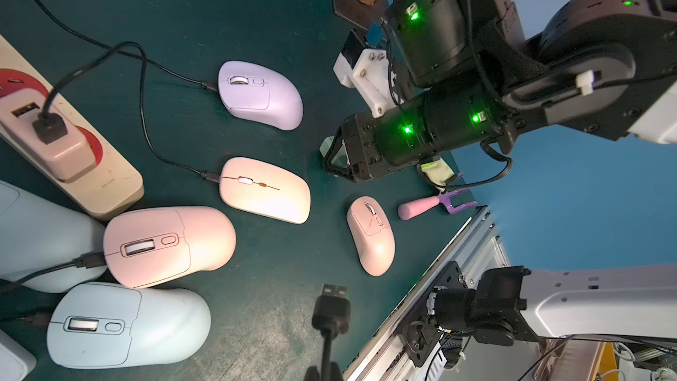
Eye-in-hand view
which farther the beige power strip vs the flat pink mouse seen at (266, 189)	flat pink mouse
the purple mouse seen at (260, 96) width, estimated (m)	0.060
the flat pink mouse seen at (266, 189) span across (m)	0.056
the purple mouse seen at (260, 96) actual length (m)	0.099
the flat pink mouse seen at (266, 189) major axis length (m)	0.105
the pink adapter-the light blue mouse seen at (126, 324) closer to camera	pink adapter
